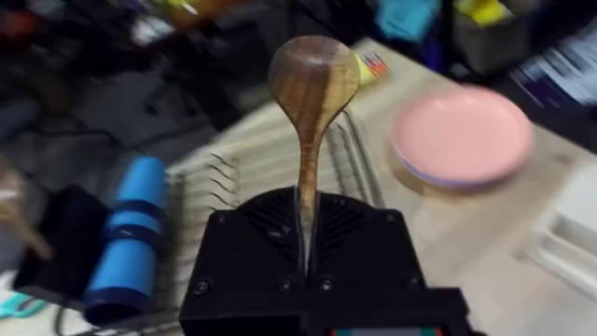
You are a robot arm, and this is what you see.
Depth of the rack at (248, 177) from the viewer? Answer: Looks like 579 millimetres.
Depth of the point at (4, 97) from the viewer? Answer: Looks like 2167 millimetres.
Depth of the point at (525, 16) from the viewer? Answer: Looks like 1328 millimetres.
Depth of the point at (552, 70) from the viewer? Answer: Looks like 1322 millimetres.
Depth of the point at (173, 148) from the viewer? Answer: Looks like 2345 millimetres.
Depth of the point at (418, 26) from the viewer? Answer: Looks like 1777 millimetres.
